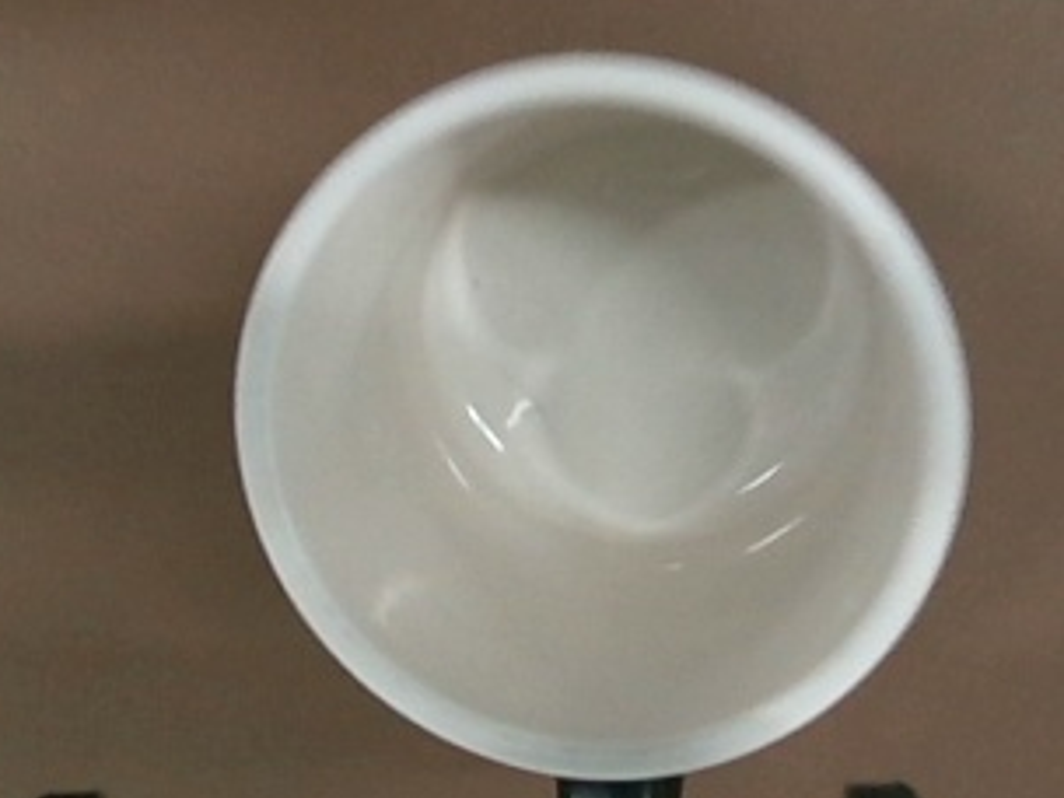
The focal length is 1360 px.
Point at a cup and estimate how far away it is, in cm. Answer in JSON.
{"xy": [607, 379], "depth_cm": 23.9}
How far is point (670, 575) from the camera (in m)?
0.226
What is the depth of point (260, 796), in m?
0.271
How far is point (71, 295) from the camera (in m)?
0.263
